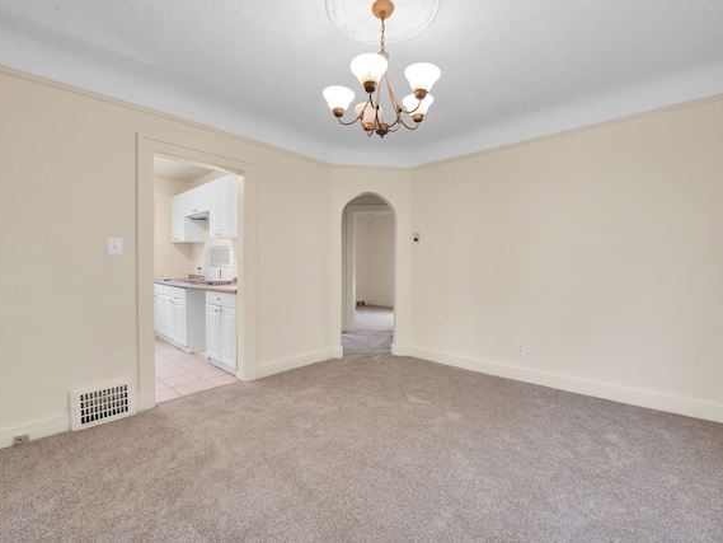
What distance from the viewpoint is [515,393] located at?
3065mm

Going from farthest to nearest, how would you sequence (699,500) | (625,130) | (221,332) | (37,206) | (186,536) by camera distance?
(221,332), (625,130), (37,206), (699,500), (186,536)

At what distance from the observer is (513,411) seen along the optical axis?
270cm

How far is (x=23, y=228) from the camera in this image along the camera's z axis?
2.12 meters

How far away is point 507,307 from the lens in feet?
11.4

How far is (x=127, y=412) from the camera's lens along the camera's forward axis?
2539 mm

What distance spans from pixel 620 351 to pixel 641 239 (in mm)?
900

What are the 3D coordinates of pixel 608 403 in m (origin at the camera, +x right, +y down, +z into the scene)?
(1.95, 1.05, 2.84)

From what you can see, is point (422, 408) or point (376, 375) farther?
point (376, 375)

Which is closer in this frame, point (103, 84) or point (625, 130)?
point (103, 84)

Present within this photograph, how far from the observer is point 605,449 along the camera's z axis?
216 cm

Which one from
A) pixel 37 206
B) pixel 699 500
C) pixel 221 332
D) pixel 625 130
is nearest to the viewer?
pixel 699 500

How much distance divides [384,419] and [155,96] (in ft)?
9.63

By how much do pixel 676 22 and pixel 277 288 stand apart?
11.2 feet

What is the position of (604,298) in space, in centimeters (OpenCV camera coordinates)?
(200, 22, 294)

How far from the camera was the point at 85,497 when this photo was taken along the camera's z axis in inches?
65.3

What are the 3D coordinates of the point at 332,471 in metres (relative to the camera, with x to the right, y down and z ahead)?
(-0.16, 1.08, 1.90)

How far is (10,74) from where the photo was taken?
2069 millimetres

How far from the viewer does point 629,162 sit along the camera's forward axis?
2823mm

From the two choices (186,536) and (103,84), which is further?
(103,84)

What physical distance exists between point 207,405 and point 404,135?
313 centimetres

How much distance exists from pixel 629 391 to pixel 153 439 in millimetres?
3499

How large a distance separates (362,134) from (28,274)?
2.94m
